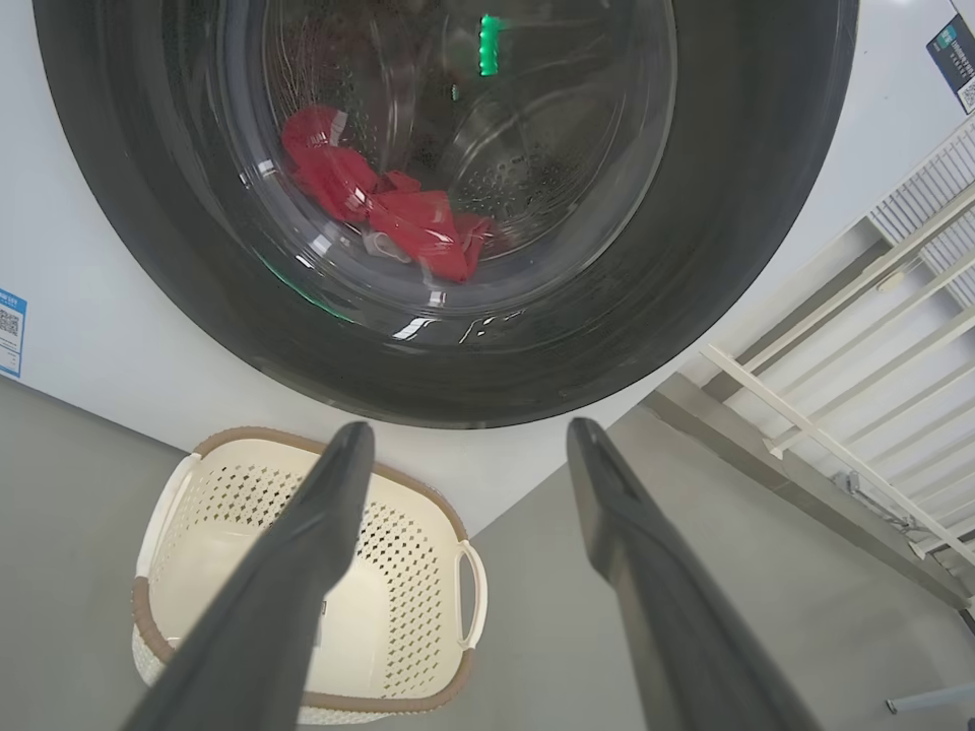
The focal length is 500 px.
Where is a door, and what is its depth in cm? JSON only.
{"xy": [153, 255], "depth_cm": 36.3}
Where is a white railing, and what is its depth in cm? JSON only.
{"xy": [935, 355], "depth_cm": 126.8}
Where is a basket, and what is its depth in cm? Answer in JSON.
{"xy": [169, 508], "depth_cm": 38.2}
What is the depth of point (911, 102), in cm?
32.2
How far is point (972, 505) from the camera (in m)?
1.559
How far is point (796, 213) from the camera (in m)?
0.324
